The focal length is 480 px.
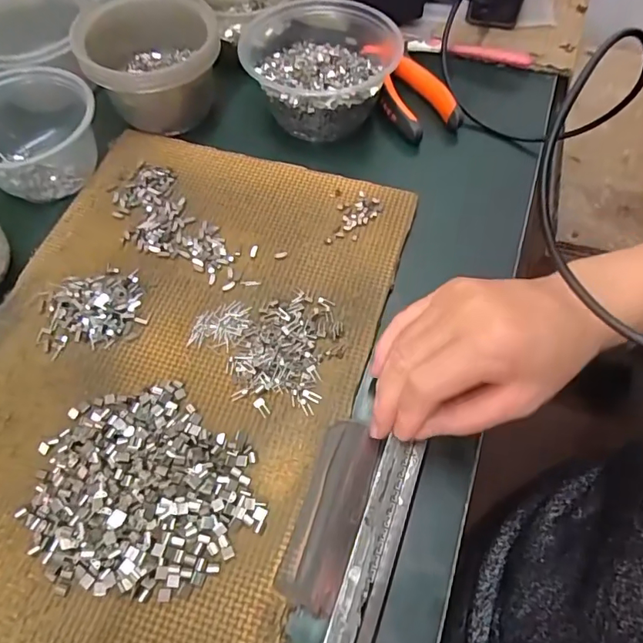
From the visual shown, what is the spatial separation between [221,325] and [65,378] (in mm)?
108

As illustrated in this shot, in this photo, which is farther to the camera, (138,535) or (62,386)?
(62,386)

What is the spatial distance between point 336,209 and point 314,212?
18 mm

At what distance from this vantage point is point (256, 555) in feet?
0.849

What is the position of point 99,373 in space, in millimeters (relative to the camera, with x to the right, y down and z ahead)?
(-149, 35, 322)

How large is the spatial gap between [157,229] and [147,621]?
267 millimetres

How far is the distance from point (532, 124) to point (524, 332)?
0.381 metres

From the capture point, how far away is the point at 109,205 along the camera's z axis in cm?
39.6

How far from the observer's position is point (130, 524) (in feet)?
0.854

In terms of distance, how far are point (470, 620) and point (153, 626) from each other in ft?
0.671

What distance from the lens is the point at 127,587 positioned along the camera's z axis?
0.812ft

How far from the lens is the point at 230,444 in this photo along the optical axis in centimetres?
29.1

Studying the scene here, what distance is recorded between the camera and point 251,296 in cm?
35.1

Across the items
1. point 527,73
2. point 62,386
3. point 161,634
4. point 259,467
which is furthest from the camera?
point 527,73

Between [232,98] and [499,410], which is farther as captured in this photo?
[232,98]

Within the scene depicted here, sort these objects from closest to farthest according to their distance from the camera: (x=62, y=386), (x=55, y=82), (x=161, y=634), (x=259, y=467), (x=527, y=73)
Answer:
(x=161, y=634) < (x=259, y=467) < (x=62, y=386) < (x=55, y=82) < (x=527, y=73)

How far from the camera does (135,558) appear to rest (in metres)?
0.253

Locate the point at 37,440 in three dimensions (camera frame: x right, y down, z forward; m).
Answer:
(-0.178, 0.075, 0.298)

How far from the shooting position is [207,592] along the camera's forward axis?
0.249 meters

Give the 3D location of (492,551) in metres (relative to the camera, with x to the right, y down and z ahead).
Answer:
(0.124, 0.167, 0.342)

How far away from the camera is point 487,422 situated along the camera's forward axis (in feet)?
0.837

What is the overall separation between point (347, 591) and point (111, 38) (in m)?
0.493

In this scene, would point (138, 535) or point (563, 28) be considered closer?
point (138, 535)
